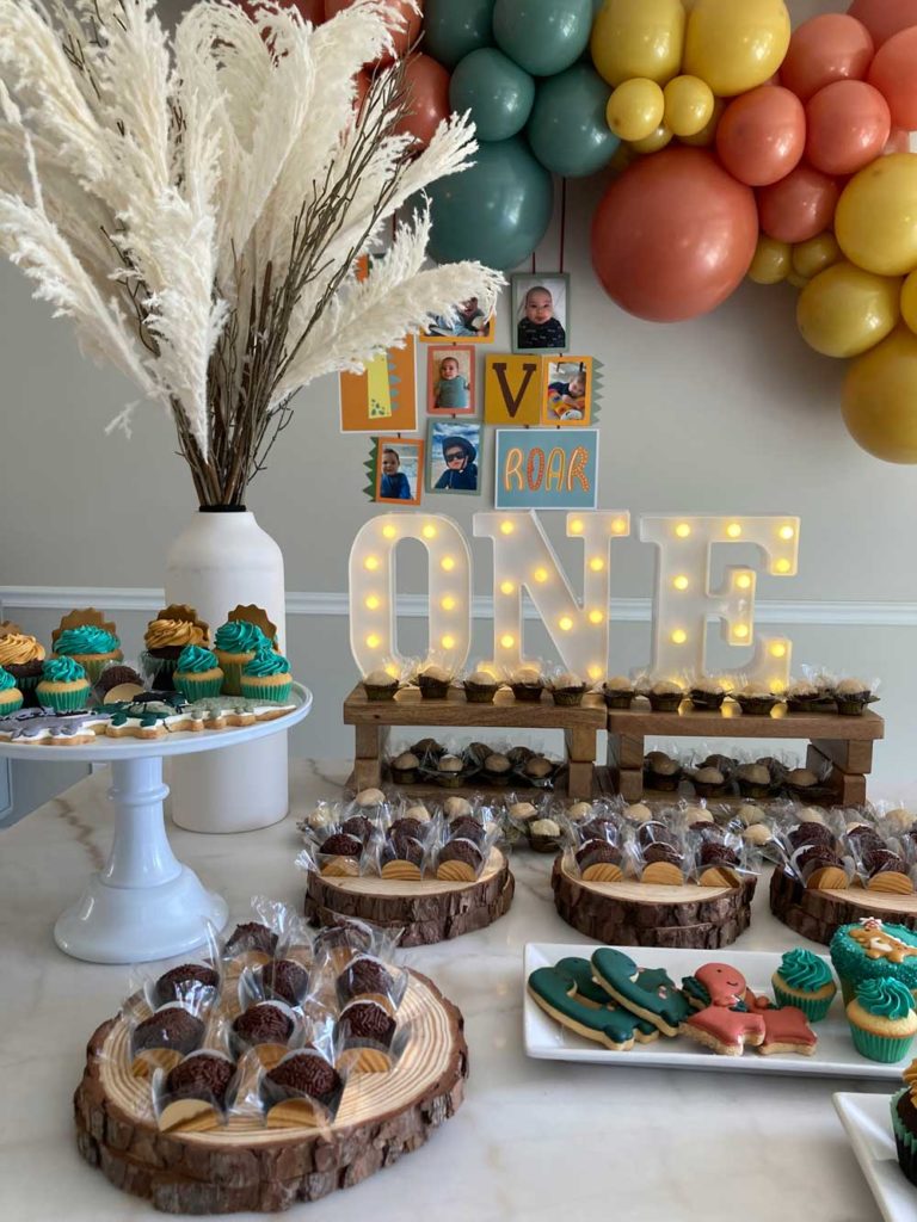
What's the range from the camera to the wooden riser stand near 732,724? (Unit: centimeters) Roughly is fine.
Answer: 169
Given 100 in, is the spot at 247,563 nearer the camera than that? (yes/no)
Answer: Yes.
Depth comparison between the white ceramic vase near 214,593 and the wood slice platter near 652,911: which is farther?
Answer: white ceramic vase
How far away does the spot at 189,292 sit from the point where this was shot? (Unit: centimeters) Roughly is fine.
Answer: 147
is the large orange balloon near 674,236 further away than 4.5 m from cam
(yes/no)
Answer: No.
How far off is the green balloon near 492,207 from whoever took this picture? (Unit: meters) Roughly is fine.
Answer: 2.31
